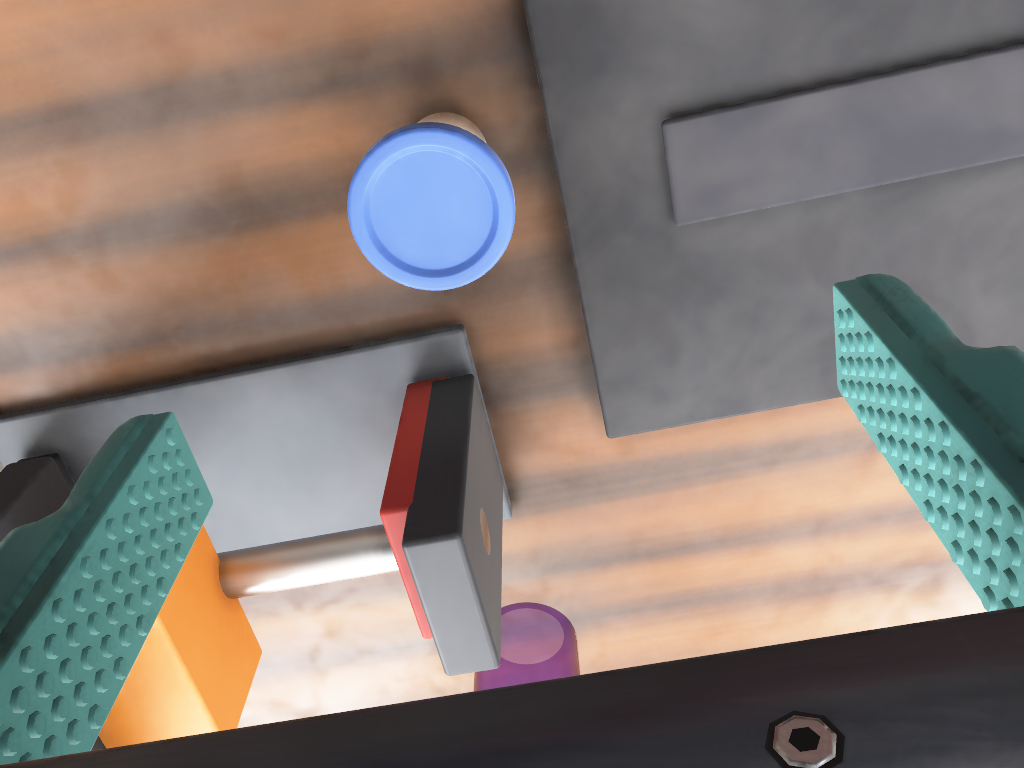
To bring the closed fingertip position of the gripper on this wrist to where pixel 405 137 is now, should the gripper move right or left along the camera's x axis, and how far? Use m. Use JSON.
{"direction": "left", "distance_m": 0.030}

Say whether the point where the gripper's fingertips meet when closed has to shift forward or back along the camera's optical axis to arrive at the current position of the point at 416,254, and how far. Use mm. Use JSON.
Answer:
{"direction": "forward", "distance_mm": 134}

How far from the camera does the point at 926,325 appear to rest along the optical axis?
0.123 metres

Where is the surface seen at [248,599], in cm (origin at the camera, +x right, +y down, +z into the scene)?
(-13.3, 10.8, 45.1)

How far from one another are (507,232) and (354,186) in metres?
0.049

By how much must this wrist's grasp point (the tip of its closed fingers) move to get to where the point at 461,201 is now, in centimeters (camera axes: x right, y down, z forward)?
(-1.4, -5.9, 12.6)

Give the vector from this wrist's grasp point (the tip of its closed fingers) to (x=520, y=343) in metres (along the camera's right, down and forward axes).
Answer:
(0.005, -0.020, 0.231)

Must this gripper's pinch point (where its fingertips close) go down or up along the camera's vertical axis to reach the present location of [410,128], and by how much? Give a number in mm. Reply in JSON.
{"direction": "up", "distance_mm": 79}

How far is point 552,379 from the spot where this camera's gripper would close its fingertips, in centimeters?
24.0

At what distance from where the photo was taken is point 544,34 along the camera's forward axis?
30.8 centimetres

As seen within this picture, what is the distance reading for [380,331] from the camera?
0.381m

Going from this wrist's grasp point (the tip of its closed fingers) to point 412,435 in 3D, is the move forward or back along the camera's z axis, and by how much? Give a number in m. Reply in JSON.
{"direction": "forward", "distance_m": 0.191}

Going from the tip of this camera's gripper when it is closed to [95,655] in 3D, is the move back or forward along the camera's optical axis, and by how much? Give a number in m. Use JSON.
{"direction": "back", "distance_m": 0.035}

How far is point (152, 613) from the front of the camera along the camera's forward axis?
0.443ft

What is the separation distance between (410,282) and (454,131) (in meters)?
0.050

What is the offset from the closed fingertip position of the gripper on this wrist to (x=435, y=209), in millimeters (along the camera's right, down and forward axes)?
(-22, -57, 127)

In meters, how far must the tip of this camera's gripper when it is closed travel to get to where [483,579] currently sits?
0.168

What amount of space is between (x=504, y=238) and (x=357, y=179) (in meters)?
0.049

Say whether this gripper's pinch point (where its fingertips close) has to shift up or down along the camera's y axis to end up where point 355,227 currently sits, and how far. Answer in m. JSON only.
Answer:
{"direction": "up", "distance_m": 0.052}

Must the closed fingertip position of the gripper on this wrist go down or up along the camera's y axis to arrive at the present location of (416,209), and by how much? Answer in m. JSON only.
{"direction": "up", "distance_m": 0.057}
